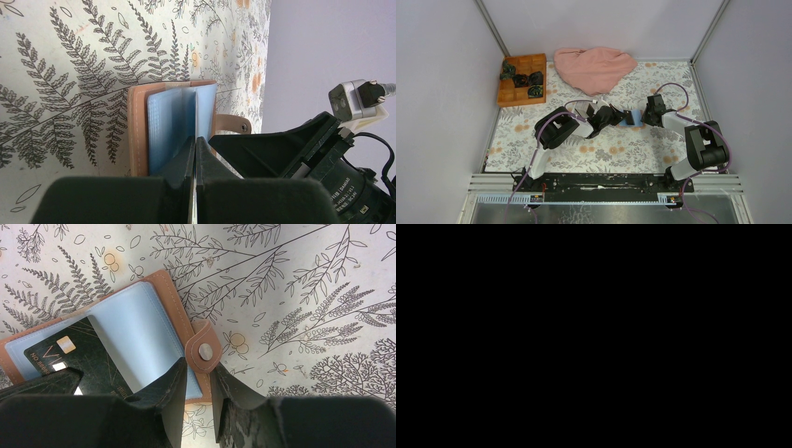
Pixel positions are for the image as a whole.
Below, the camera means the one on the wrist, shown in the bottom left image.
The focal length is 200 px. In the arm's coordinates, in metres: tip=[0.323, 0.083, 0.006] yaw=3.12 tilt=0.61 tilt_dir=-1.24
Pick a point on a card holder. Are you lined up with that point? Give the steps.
Card holder: pixel (140, 327)
Going straight down, the gripper lands at: (200, 359)
Error right in the picture ≈ -0.042 m
Error up in the picture ≈ 0.026 m
Picture right, in the arm's axes = (cos(yaw), sin(yaw)) = (cos(3.12), sin(3.12)) = (-1.000, 0.022)
Picture up, in the arm's axes = (-sin(yaw), cos(yaw)) = (-0.022, -1.000)
Move = error right * picture right + error up * picture up = -0.042 * (-1.000, 0.022) + 0.026 * (-0.022, -1.000) = (0.041, -0.027) m
Goal = tip + move = (0.323, 0.083) + (0.041, -0.027) = (0.364, 0.056) m
Distance to move = sqrt(0.041^2 + (-0.027)^2) = 0.049 m
Lined up (within 0.02 m)? 0.049 >= 0.02, so no
